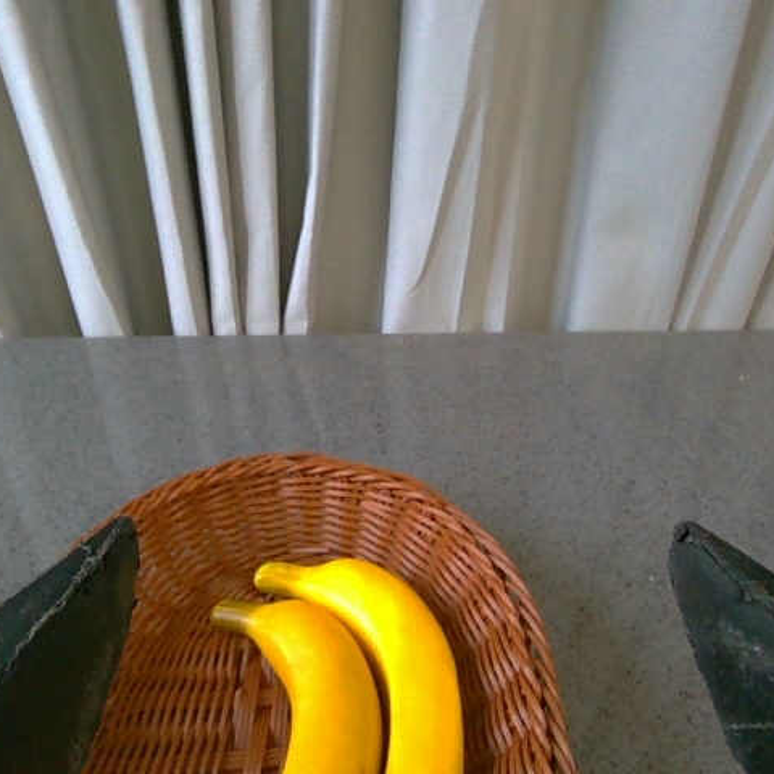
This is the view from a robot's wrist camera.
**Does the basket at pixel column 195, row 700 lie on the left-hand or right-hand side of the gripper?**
left

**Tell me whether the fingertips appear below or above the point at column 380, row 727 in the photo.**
above

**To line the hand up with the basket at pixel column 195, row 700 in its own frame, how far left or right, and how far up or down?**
8.6 cm to the left, 22.2 cm down

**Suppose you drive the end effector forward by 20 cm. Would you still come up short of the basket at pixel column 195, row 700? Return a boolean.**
false

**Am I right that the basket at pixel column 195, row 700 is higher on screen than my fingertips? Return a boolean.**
false

